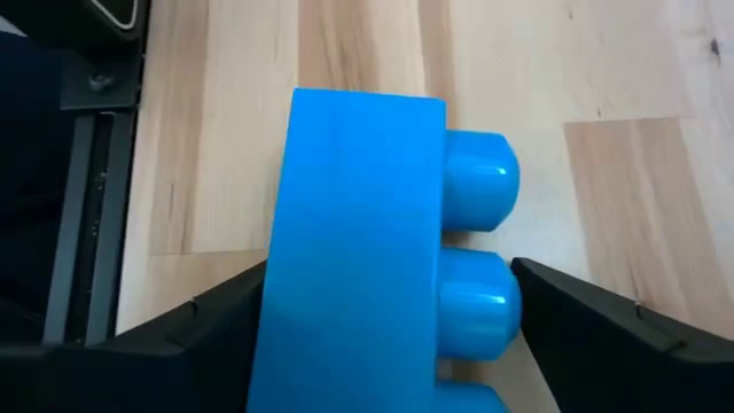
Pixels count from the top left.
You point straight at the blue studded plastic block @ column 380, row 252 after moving eight millimetres left and eighteen millimetres up.
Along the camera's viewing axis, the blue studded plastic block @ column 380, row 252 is eighty-one millimetres out.
